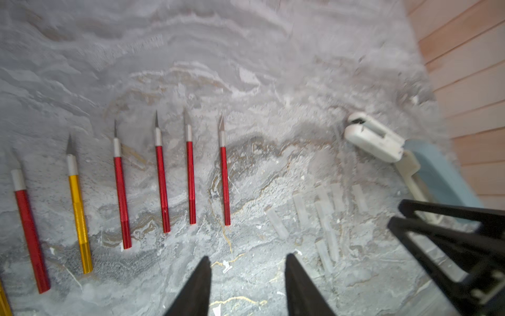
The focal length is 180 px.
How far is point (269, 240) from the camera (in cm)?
23.8
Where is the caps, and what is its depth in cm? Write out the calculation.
Pixel: (300, 207)
Edges: (296, 193), (306, 227)
Apparent size = √((306 - 296)² + (227 - 193)²) = 35 px
Actual size ≈ 4.8 cm
Depth = focal length · actual size / apparent size = 180 · 4.8 / 35 = 24.7 cm
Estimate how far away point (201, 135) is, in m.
0.230
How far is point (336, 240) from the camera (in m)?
0.263
